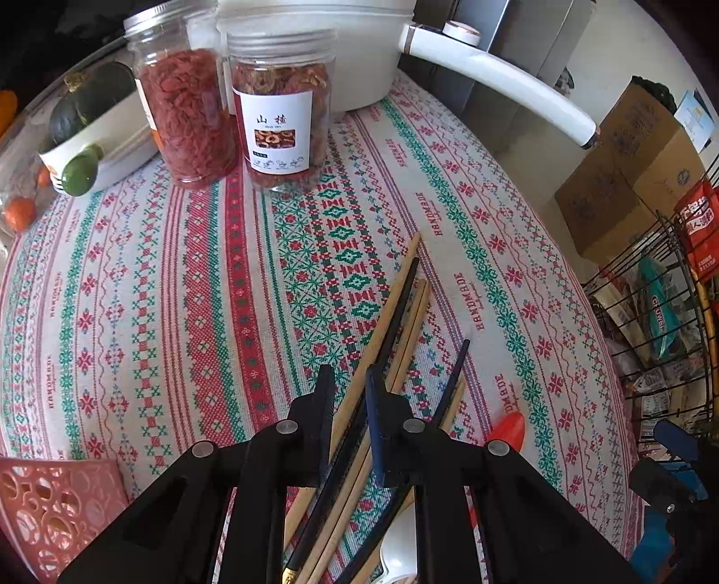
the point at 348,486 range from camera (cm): 11.5
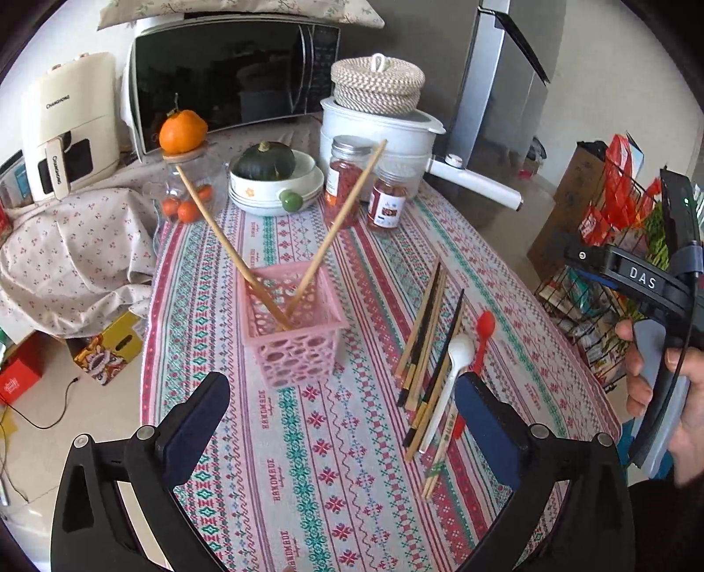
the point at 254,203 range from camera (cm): 39.7
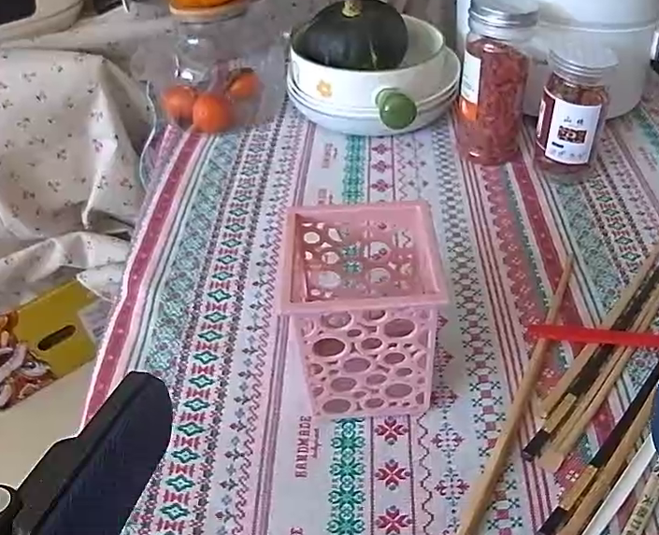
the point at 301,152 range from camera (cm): 52.5
